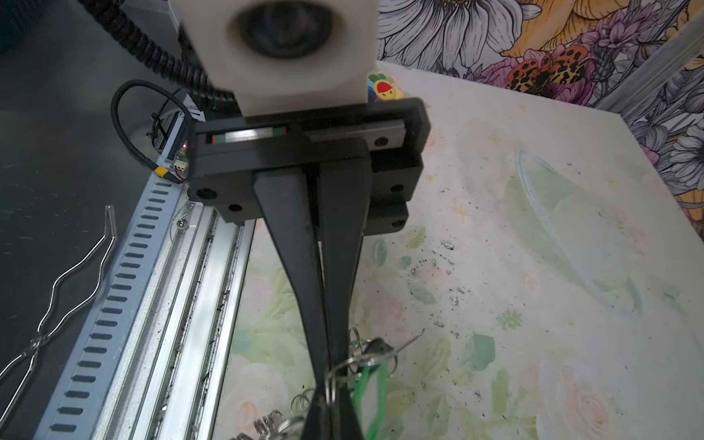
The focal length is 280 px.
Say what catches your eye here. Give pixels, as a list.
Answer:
- bent wire (52, 310)
- green tag (373, 402)

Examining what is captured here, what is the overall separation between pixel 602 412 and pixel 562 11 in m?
0.612

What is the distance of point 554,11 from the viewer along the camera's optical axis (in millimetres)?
564

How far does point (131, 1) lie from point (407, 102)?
24.80 inches

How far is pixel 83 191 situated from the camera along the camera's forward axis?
0.291 meters

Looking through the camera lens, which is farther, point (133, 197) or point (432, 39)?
point (432, 39)

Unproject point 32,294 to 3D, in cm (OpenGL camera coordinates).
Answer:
(-29.5, -6.3, -23.1)

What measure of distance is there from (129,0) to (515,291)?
0.753 m

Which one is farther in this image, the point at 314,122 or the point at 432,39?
the point at 432,39

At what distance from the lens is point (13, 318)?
0.717 ft

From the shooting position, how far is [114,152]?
1.069 ft

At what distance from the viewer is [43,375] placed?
205 millimetres

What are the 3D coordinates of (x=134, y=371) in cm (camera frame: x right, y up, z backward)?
(-19.1, -12.3, -22.3)

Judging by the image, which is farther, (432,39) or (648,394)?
(432,39)

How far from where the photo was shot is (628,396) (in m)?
0.324

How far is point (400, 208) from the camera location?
156mm

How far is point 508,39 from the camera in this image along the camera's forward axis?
23.58 inches

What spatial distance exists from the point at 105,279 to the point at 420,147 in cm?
31.0
